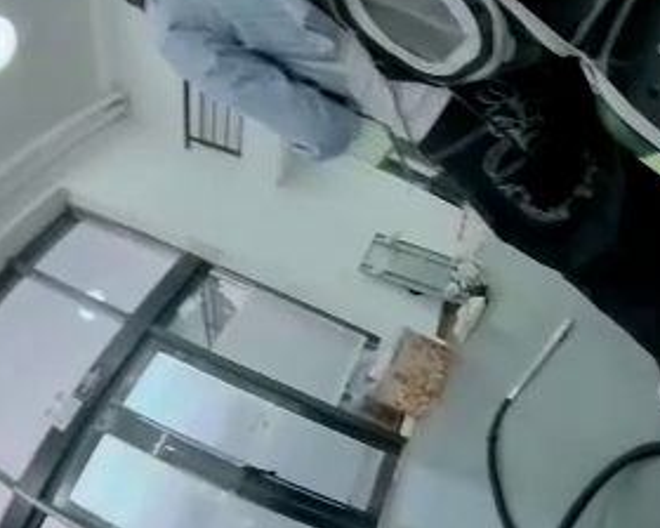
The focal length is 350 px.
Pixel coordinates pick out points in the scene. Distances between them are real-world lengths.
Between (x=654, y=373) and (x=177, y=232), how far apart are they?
3687 mm

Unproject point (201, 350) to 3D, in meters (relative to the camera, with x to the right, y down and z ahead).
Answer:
(-1.102, 0.685, 2.916)

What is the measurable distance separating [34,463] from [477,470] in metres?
3.08

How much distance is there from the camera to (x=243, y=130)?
12.895ft

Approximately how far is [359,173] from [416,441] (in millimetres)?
3336

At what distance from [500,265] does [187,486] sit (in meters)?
3.00

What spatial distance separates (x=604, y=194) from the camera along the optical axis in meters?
0.47

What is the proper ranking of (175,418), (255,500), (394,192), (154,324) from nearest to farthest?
(255,500), (175,418), (154,324), (394,192)

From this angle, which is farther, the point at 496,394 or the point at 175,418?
the point at 175,418

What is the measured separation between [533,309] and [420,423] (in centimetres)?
138.4

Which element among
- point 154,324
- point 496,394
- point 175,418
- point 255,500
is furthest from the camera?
point 154,324

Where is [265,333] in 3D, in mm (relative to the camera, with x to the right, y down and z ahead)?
(-602, 619, 3243)

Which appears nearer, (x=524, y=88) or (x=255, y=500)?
(x=524, y=88)

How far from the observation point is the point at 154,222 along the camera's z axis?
3533 millimetres

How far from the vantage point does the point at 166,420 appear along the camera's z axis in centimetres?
249.3

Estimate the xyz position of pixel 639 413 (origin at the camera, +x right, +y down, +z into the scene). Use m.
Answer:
(0.914, 0.374, 0.763)

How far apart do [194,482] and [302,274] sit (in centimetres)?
202.0

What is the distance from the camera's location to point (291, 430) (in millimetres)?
2640

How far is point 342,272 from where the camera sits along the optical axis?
350.6 cm

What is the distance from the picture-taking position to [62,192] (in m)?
3.75

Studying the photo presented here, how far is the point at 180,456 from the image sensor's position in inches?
91.60

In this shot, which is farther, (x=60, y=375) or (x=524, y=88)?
(x=60, y=375)

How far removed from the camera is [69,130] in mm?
3866
